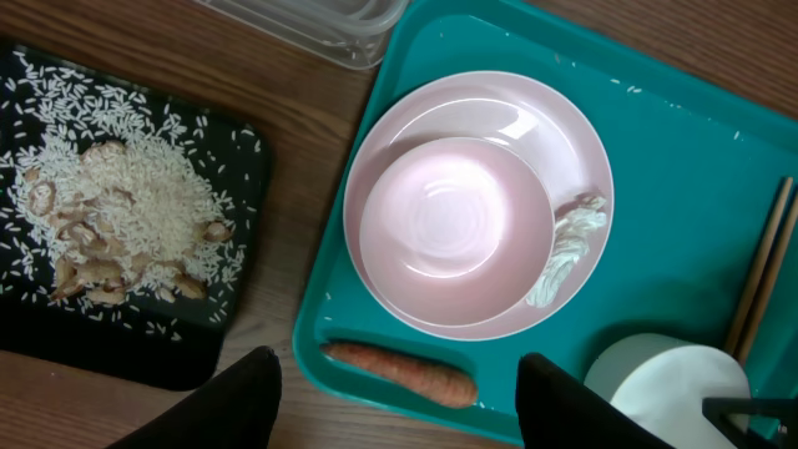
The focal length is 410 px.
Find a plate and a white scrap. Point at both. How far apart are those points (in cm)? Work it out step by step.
Plate: pixel (574, 149), depth ≈ 27.5 cm
White scrap: pixel (567, 243), depth ≈ 28.1 cm
Gap across the image ≈ 6.5 cm
Depth gap = 28.1 - 27.5 = 0.6 cm
Straight-line distance = √(gap across the image² + depth gap²) = √(6.5² + 0.6²) = 6.5 cm
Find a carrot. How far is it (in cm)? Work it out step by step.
Position in the image: (399, 367)
Opposite edges: (335, 340), (477, 397)
Span in the image = √((477 - 335)² + (397 - 340)²) = 153 px
Real span ≈ 11.6 cm
Distance from the camera = focal length × real span / span in the image = 410 × 11.6 / 153 = 31.1 cm
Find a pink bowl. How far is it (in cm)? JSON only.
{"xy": [455, 225], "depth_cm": 28.8}
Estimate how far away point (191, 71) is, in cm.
26.2
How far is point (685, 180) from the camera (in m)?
0.302
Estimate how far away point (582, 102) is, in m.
0.284
